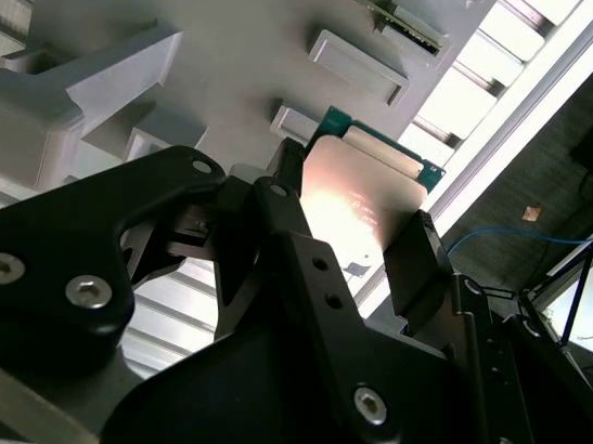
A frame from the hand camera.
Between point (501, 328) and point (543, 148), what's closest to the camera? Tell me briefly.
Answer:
Point (501, 328) is closer.
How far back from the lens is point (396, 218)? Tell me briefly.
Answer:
Roughly 15.4 centimetres from the viewpoint.
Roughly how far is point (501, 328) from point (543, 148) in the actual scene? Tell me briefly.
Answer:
Approximately 122.2 centimetres.
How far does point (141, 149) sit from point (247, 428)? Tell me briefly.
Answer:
Straight line: 21.7 centimetres.
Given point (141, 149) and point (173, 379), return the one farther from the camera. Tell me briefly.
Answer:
I think point (141, 149).
